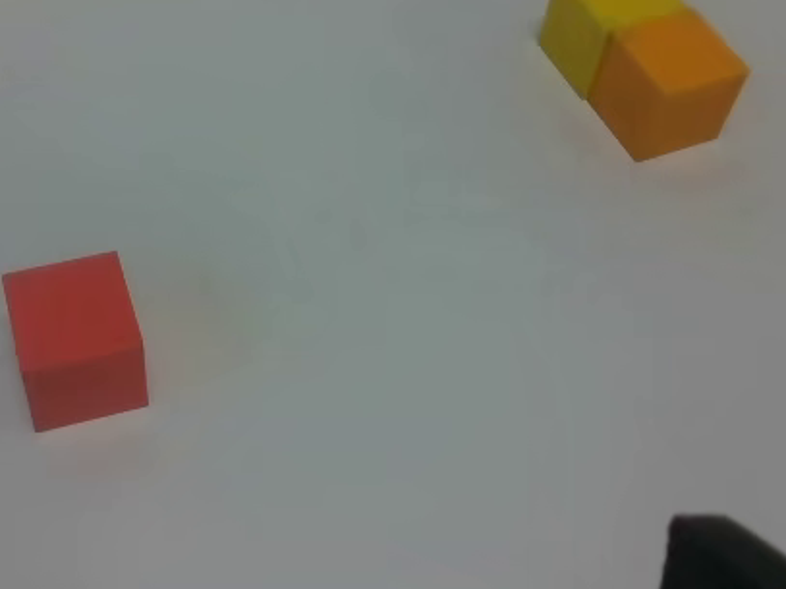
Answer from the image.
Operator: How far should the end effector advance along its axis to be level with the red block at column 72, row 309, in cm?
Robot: around 24.9 centimetres
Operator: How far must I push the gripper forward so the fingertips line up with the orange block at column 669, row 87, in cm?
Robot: around 34.2 centimetres
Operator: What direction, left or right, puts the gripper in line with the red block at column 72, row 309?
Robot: left
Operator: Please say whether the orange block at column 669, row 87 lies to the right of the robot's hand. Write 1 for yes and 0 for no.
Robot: 1
